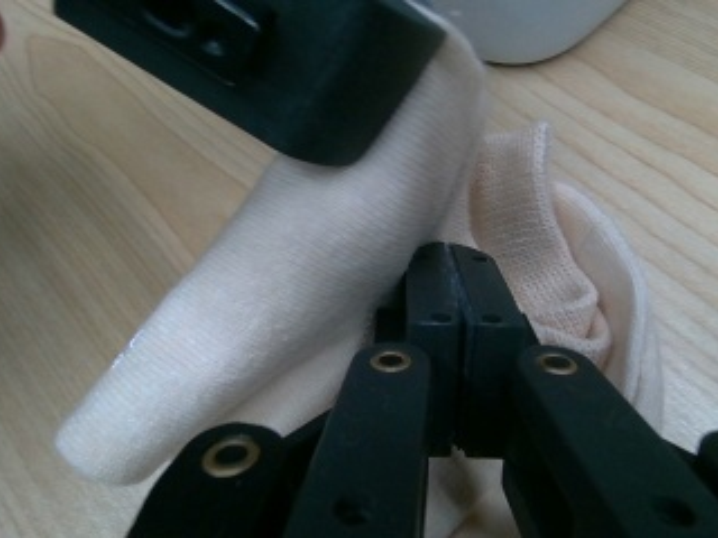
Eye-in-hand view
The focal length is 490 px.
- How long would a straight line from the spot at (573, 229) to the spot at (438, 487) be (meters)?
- Around 0.059 m.
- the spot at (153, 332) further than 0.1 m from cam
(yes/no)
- No.
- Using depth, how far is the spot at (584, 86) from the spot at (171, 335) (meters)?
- It's about 0.134 m.
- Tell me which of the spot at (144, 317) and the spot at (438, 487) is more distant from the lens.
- The more distant is the spot at (144, 317).
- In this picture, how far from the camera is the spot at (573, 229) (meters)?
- It's 0.100 m away.
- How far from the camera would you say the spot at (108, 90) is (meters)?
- It's about 0.174 m away.
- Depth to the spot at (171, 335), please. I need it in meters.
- 0.070 m.
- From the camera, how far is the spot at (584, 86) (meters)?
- Depth: 0.141 m.
